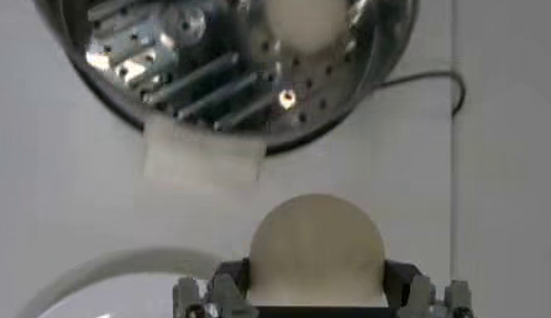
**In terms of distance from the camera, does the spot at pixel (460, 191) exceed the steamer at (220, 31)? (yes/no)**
Yes

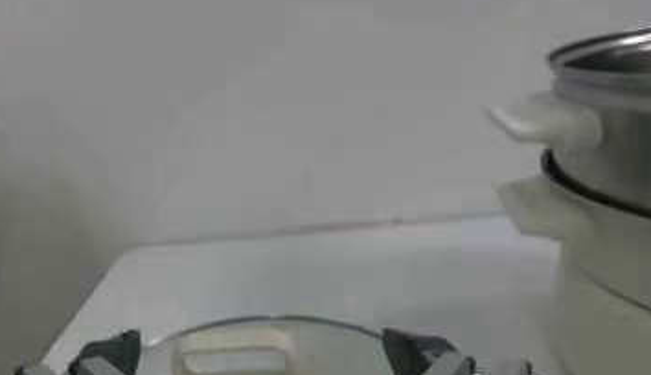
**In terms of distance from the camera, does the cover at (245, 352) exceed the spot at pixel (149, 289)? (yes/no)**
No

